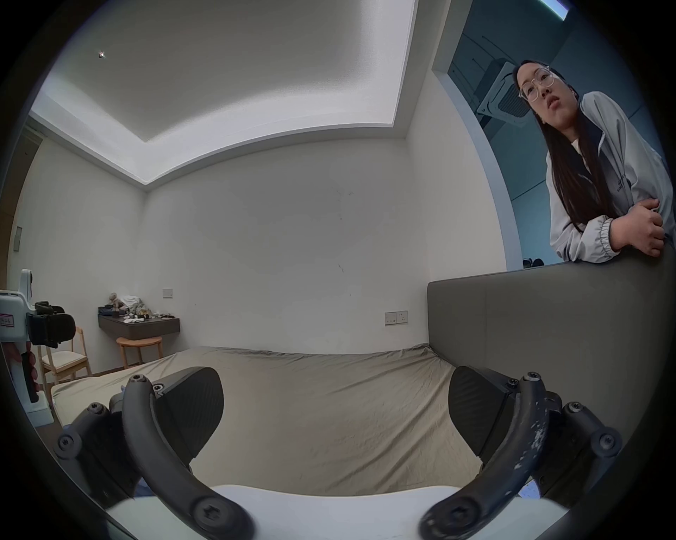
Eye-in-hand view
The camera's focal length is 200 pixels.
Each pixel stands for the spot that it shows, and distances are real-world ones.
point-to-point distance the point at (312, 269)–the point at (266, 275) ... 0.4 m
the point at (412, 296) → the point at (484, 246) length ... 0.8 m
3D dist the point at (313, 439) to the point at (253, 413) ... 0.3 m
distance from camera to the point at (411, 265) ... 1.5 m
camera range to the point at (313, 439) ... 0.5 m
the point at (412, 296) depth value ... 1.4 m
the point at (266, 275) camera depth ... 1.5 m
